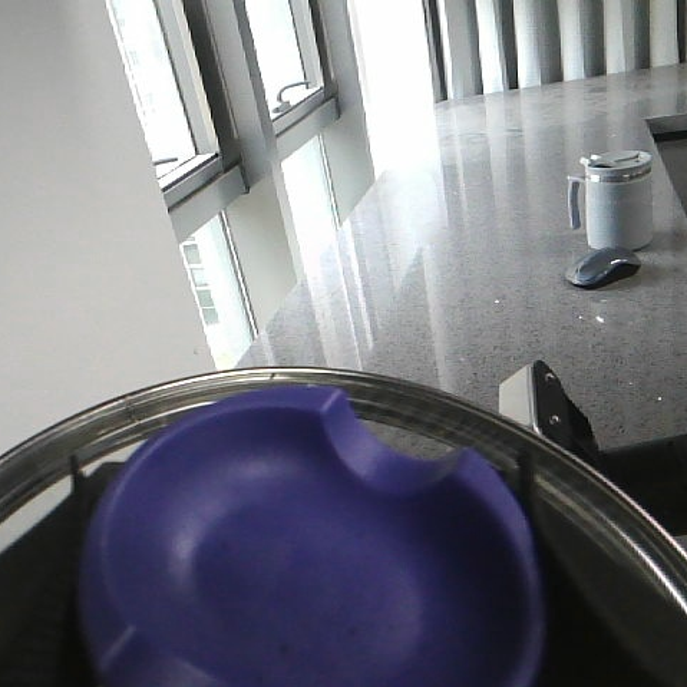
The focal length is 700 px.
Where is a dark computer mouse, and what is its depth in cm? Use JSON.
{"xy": [603, 266], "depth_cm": 96.9}
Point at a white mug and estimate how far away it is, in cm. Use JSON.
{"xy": [618, 182], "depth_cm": 98.9}
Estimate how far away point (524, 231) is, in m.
1.195
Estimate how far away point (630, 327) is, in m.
0.843
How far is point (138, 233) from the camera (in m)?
0.761
